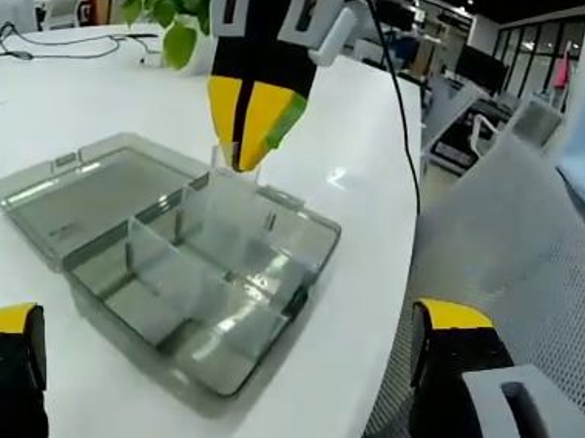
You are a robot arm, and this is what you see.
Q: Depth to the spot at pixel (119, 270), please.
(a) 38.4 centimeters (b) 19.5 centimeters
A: (b) 19.5 centimeters
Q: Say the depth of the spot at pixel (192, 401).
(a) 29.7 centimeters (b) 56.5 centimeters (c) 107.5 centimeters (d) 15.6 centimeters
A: (d) 15.6 centimeters
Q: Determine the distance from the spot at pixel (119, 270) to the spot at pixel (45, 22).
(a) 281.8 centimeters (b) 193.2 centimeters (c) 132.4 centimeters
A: (a) 281.8 centimeters
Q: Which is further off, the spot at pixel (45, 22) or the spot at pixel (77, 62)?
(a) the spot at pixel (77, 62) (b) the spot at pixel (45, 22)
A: (b) the spot at pixel (45, 22)
